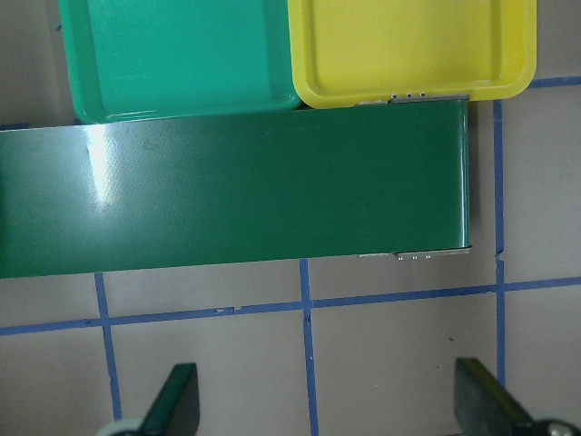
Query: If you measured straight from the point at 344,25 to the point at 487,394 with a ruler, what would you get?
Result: 44.0 cm
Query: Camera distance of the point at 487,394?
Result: 12.1 cm
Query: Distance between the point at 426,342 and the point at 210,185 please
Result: 32.8 cm
